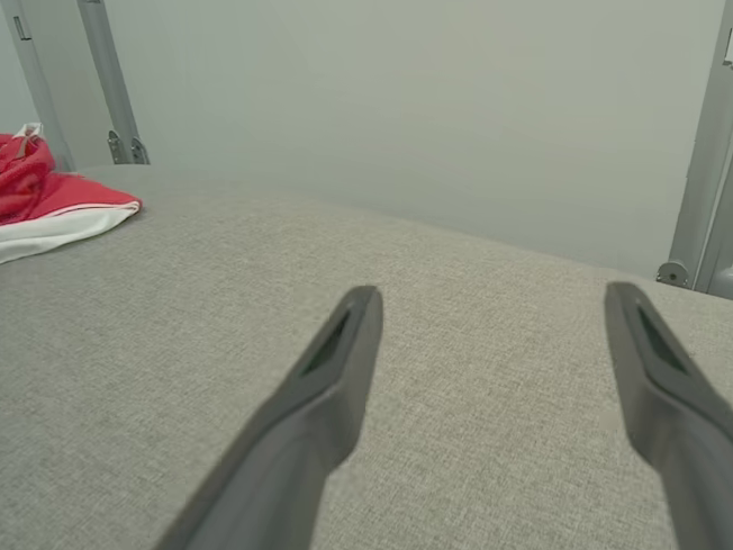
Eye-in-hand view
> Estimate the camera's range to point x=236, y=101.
around 0.930 m
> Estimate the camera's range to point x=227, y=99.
around 0.940 m
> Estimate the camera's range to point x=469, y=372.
around 0.282 m
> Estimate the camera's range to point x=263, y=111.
around 0.906 m
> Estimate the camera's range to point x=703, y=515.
around 0.060 m
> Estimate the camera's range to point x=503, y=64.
around 0.635 m
